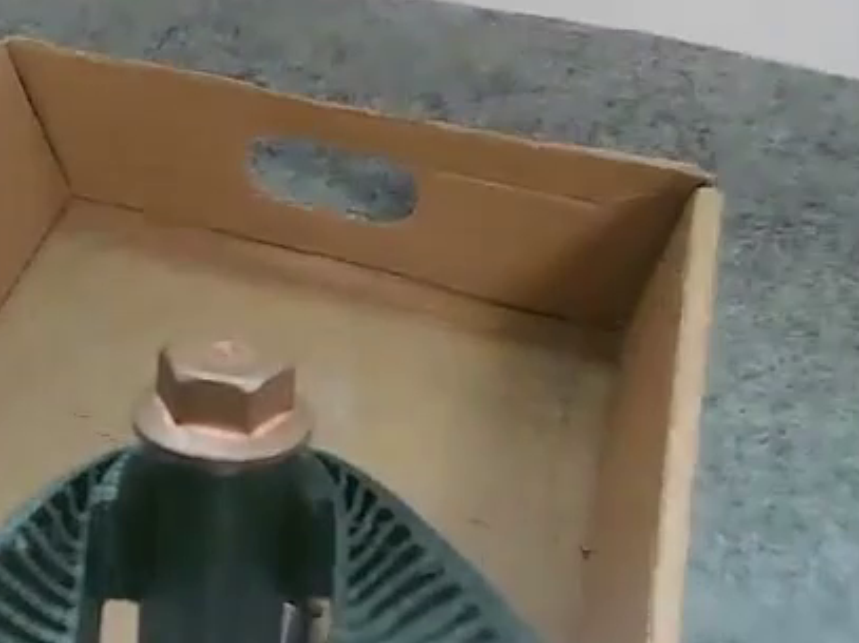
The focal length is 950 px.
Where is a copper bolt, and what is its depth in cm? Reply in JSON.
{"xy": [224, 405], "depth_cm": 11.0}
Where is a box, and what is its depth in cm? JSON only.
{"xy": [497, 346], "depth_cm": 27.1}
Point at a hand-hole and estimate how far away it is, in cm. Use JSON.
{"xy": [296, 169], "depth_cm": 31.8}
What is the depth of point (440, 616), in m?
0.094
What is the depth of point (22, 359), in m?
0.282
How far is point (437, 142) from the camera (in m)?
0.243
